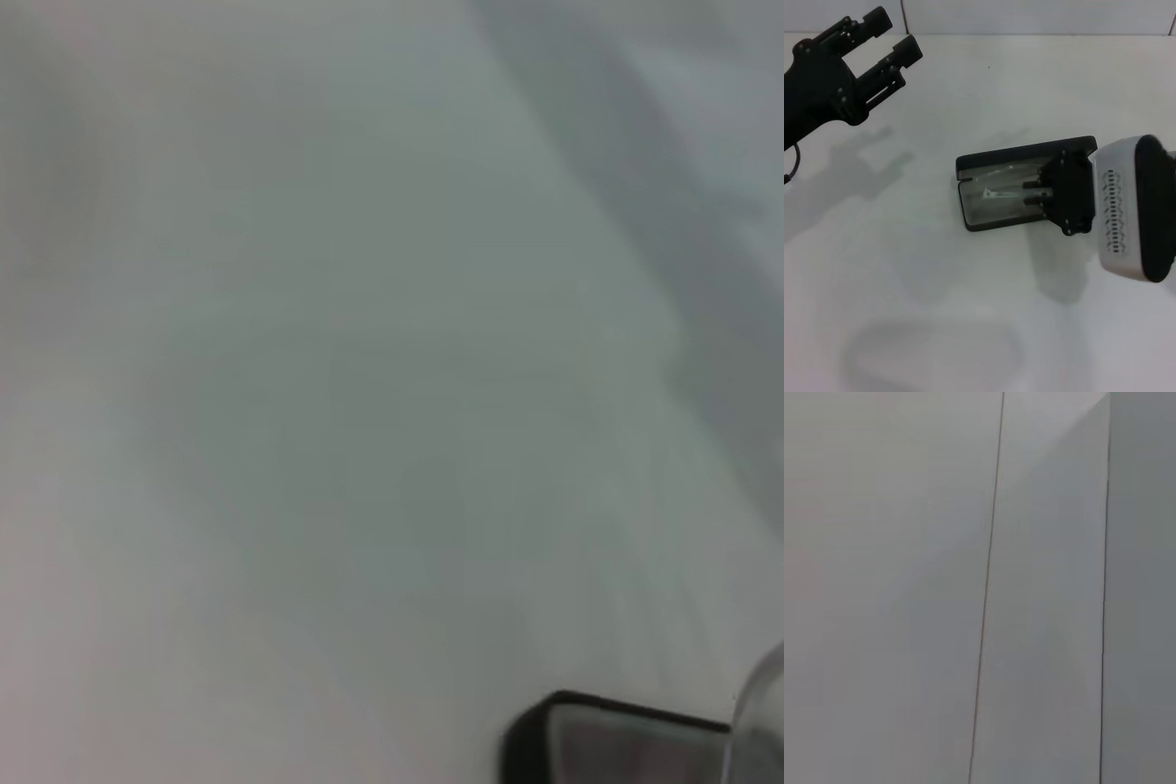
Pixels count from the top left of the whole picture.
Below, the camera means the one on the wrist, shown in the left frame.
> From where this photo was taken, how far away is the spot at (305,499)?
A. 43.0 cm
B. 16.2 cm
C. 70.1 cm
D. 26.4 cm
D.
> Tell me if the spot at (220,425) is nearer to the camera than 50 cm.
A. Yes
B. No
A.
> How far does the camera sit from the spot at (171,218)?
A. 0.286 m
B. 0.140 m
A.
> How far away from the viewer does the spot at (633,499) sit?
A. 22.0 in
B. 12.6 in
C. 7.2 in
B.
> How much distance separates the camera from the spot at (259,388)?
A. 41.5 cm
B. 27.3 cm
B.
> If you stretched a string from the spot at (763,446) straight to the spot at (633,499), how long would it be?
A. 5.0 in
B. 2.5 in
B.
